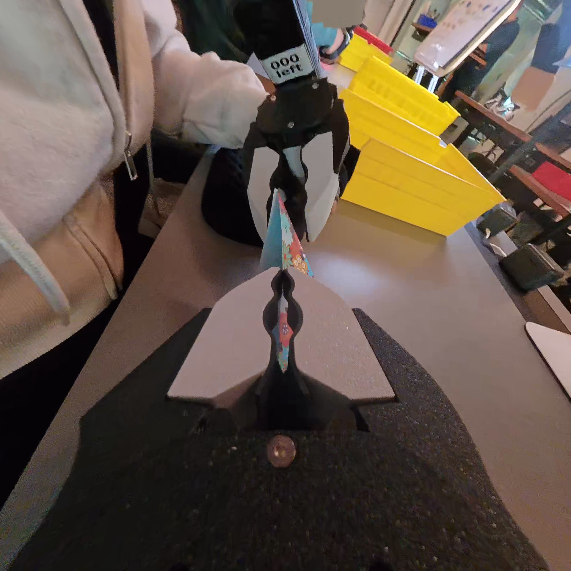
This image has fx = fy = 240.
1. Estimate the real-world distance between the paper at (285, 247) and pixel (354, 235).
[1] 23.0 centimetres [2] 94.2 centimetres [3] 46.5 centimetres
[1] 23.0 centimetres
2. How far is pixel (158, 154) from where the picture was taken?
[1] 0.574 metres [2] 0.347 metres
[2] 0.347 metres
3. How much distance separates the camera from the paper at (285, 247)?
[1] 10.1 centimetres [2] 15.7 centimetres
[2] 15.7 centimetres
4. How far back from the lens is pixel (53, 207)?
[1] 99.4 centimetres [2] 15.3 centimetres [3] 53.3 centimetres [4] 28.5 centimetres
[2] 15.3 centimetres
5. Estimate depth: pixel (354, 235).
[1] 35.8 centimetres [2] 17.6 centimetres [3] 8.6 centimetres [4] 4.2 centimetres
[1] 35.8 centimetres
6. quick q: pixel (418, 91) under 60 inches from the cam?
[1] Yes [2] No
[1] Yes
